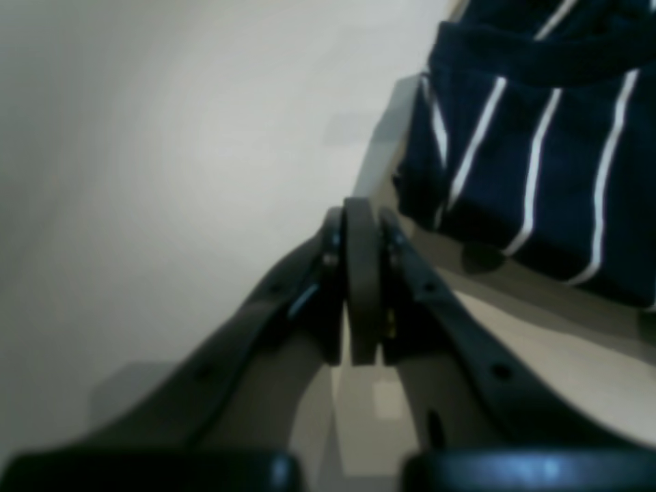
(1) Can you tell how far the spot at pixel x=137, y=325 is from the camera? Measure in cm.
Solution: The camera is 14.9 centimetres from the spot at pixel x=137, y=325.
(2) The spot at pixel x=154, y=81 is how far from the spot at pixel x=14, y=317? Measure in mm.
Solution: About 107 millimetres apart.
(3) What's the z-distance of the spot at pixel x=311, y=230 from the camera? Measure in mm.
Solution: About 152 millimetres from the camera.
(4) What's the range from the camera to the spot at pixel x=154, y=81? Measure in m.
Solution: 0.158 metres or so.
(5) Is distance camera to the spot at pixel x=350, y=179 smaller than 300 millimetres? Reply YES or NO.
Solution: YES
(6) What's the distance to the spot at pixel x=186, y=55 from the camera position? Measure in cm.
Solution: The spot at pixel x=186, y=55 sits about 15.9 centimetres away.
